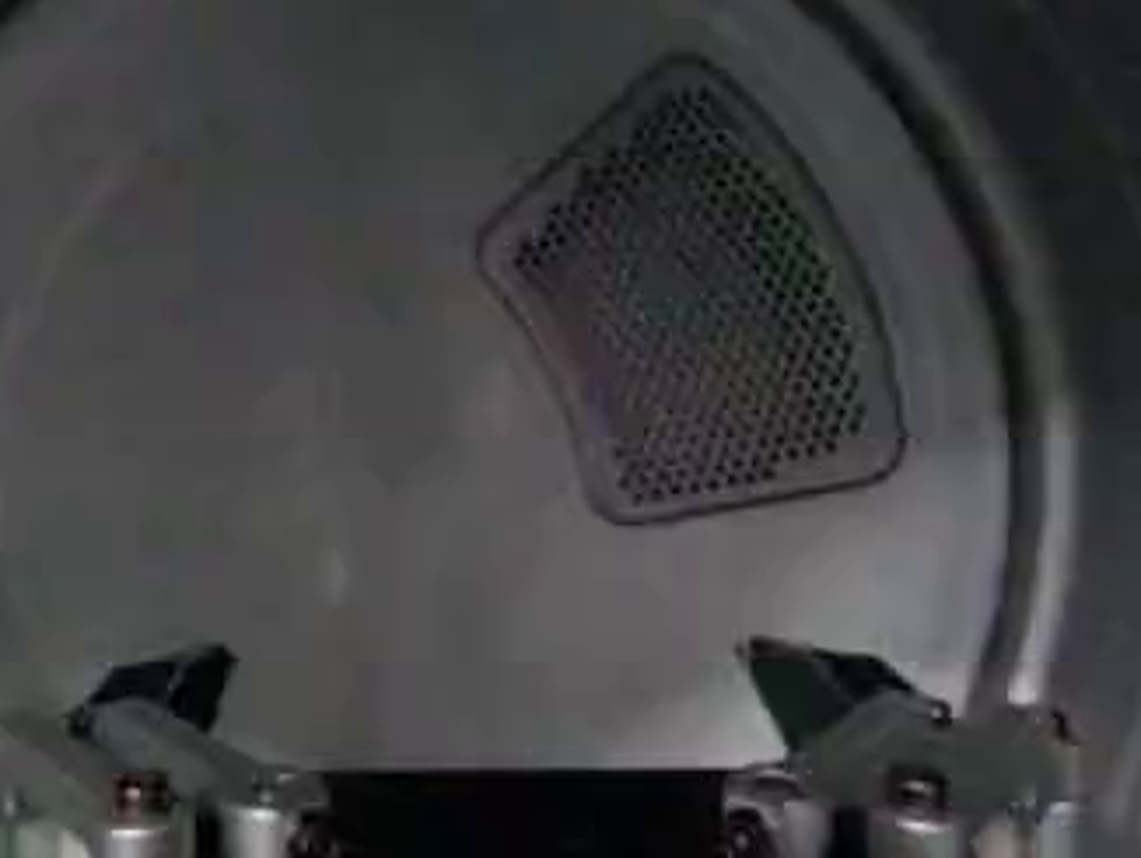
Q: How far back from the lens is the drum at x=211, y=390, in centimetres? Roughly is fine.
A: Looking through the camera, the drum at x=211, y=390 is about 54 centimetres away.
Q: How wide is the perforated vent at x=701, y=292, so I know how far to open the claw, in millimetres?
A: To fit around the perforated vent at x=701, y=292, the fingers should spread 149 millimetres.
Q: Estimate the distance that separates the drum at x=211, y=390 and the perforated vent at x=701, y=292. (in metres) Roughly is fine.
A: distance from the drum at x=211, y=390 to the perforated vent at x=701, y=292 is roughly 0.23 metres
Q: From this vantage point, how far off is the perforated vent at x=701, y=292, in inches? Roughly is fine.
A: The distance from the camera to the perforated vent at x=701, y=292 is 21 inches.
